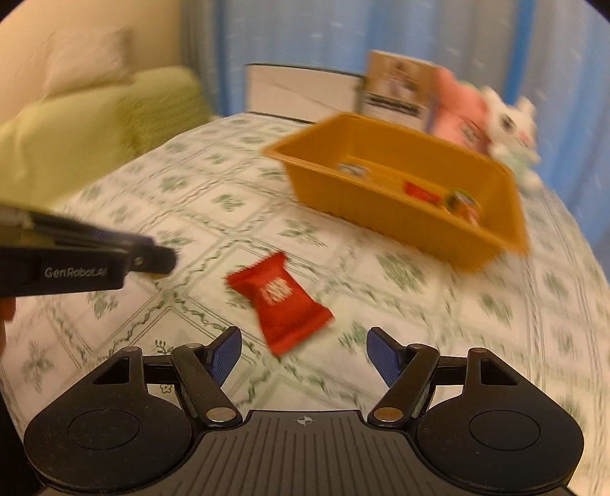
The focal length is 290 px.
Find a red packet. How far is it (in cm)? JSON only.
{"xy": [289, 316], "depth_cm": 18.5}
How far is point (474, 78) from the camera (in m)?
0.501
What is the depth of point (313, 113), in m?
0.547
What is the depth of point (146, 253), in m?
0.154
